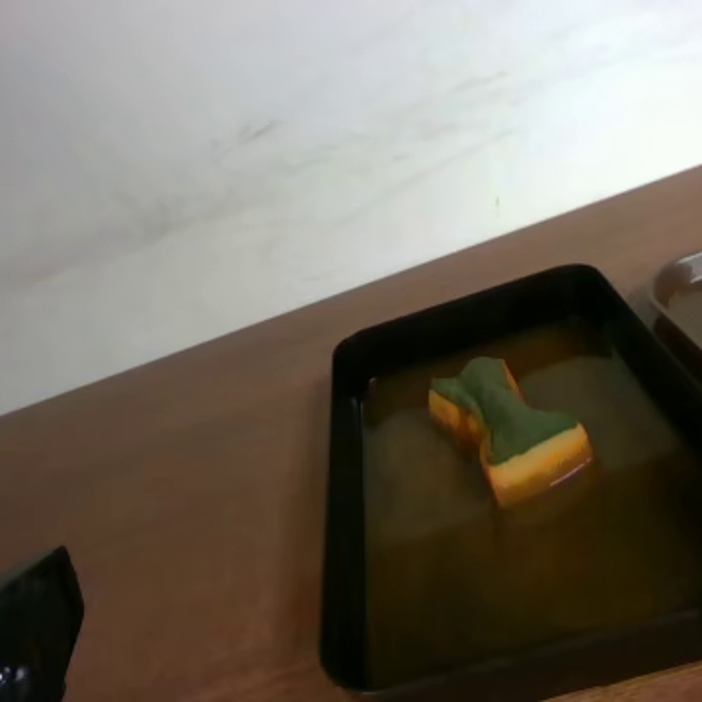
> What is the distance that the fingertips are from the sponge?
23.6 cm, roughly.
